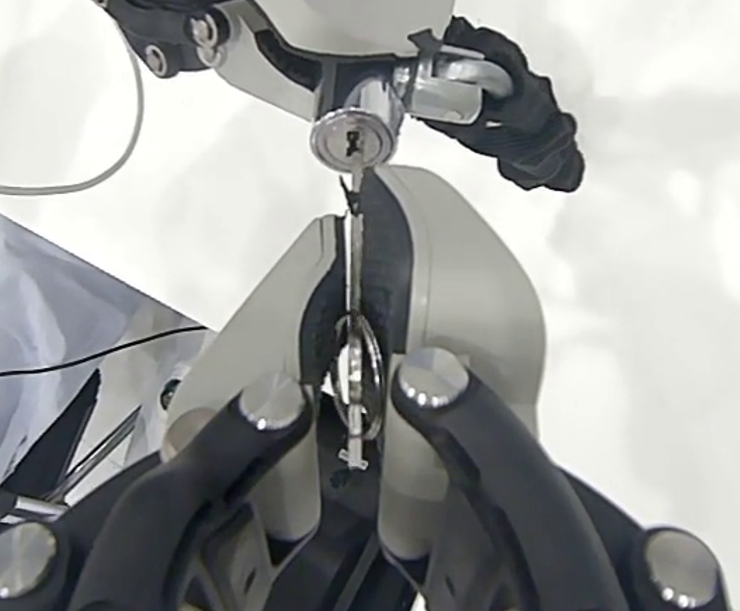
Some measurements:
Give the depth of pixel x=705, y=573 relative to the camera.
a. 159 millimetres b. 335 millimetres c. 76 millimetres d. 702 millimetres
c

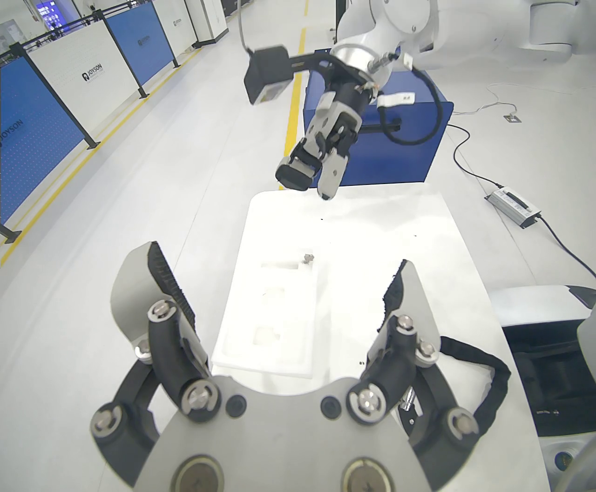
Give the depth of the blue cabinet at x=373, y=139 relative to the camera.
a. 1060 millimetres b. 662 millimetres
b

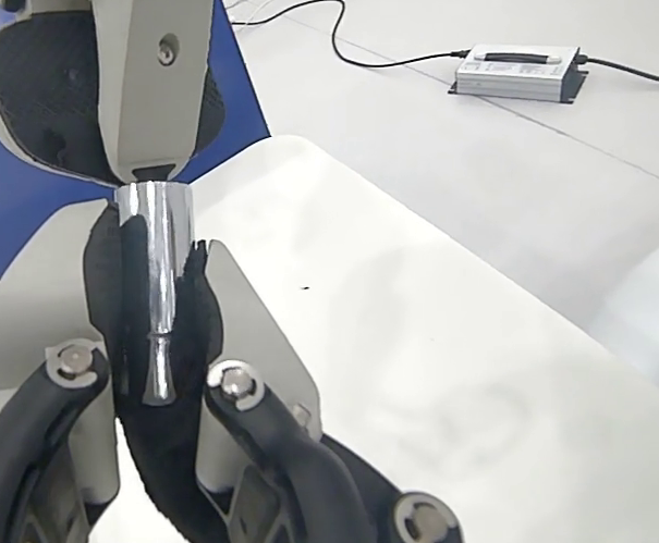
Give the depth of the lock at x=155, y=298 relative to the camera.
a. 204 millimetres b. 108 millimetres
b

